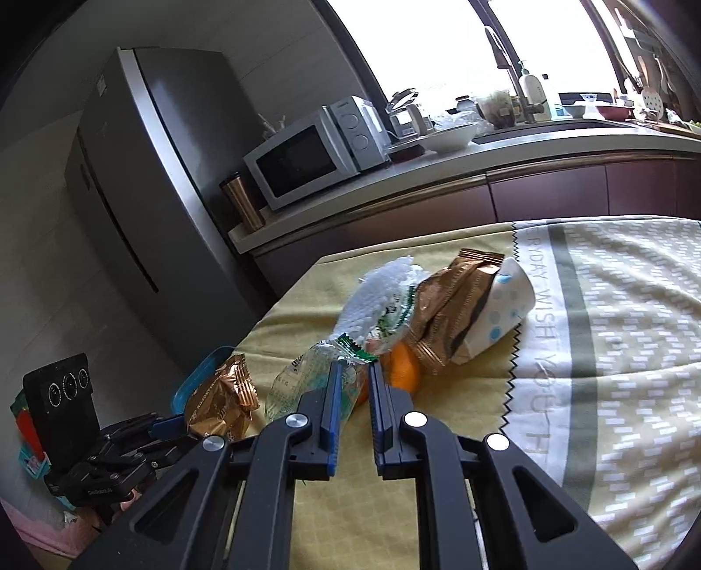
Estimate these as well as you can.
Q: What depth would a depth sensor at the camera report for the spot at x=309, y=128? In mm, please.
A: 681
Q: Is the grey fridge at x=145, y=184 nearer to the point the photo was taken from than the tipped dotted paper cup at x=504, y=307? Write 1 for yes and 0 for no.
A: 0
Q: Assess if the spot at x=335, y=383 is at a larger distance from the camera than the spot at x=139, y=247. Write 1 for yes and 0 for no.
A: 0
Q: which of the spot at x=256, y=287 and the spot at x=285, y=145 does the camera see from farther away
A: spot at x=256, y=287
Q: What's the camera's distance to the spot at x=362, y=322? In mm, please.
A: 213
Q: How far into the scene is the spot at x=420, y=118, counting from the camera? In mm, please.
A: 761
Q: Estimate the true distance between the tipped dotted paper cup at x=504, y=307 and the grey fridge at x=145, y=184. In mm, please.
A: 997
